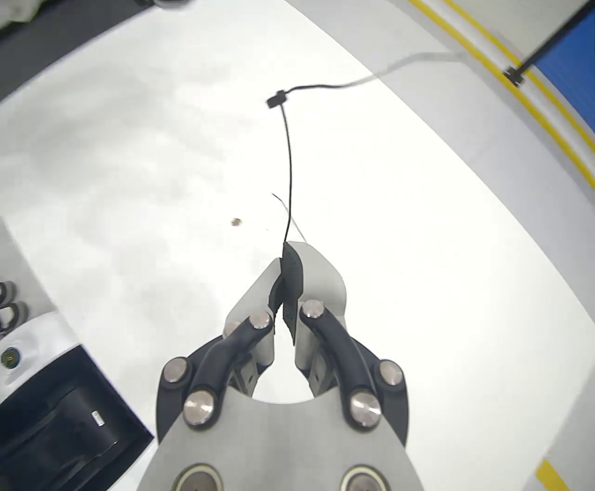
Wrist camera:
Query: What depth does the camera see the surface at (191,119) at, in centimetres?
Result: 34.0
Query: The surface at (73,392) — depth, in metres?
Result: 0.487
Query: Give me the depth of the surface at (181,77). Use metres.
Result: 0.354
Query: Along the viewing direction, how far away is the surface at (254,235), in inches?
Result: 12.1
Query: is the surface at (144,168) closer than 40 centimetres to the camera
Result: yes
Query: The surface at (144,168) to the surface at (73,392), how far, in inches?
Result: 22.4
